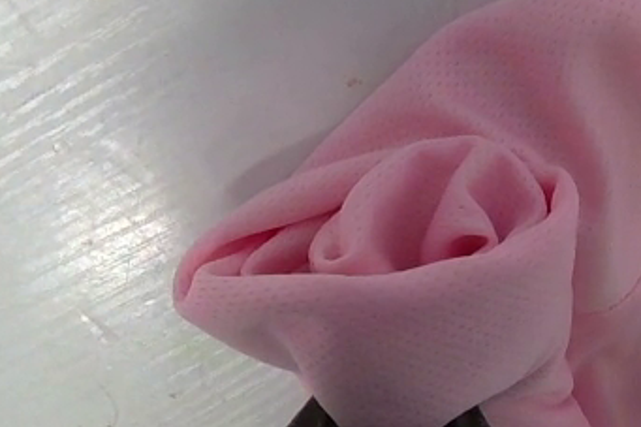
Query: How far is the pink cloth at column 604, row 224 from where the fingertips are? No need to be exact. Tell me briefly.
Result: 5 cm from the fingertips.
